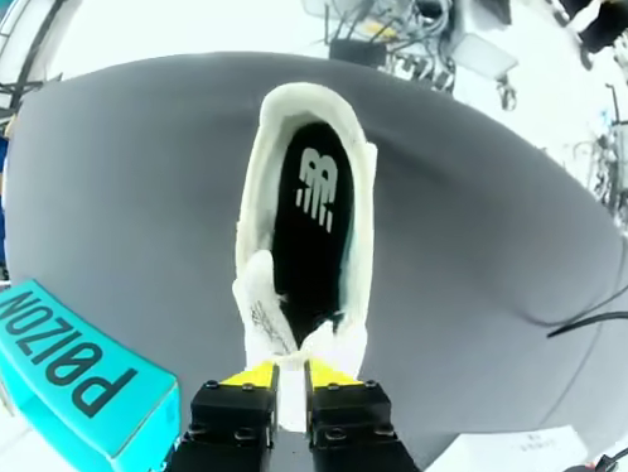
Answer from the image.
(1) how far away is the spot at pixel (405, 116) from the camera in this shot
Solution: about 21.7 cm
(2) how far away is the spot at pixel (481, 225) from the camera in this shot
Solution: about 22.4 cm
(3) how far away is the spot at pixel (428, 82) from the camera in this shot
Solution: about 76.0 cm
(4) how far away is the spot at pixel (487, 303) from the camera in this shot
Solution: about 23.4 cm
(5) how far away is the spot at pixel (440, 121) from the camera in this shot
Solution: about 21.5 cm
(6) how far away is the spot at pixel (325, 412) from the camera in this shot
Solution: about 6.9 cm
